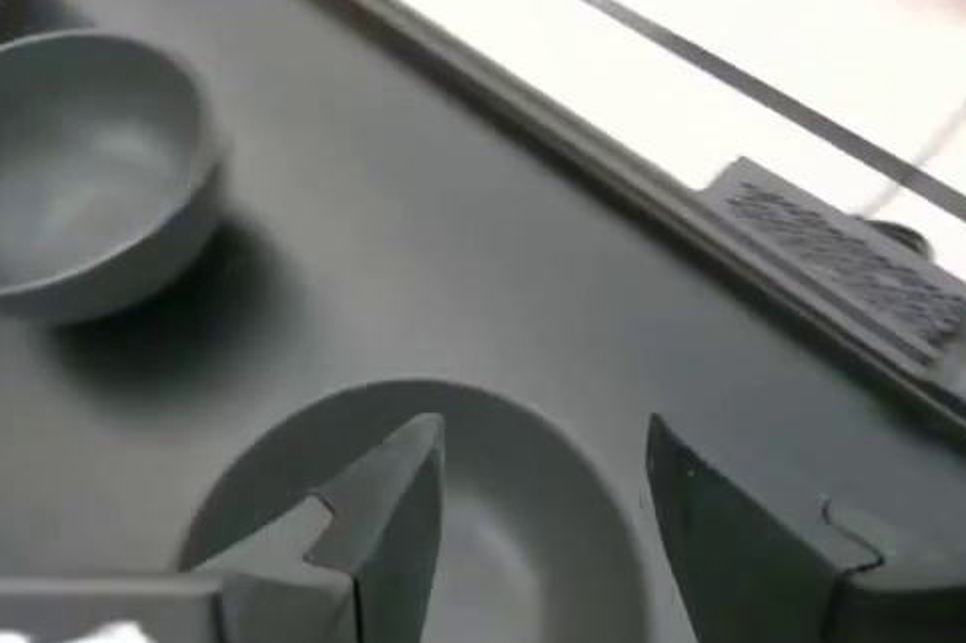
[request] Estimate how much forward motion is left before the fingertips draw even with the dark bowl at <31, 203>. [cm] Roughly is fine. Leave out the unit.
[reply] 23
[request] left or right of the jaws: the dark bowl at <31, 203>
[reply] left
